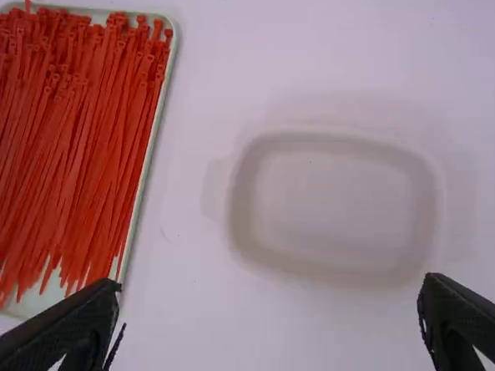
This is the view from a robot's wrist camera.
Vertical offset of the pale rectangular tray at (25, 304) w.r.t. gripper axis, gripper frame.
down by 8.9 in
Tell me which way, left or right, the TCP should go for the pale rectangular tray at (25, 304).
left
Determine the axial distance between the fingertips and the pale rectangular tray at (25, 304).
approximately 7.9 in
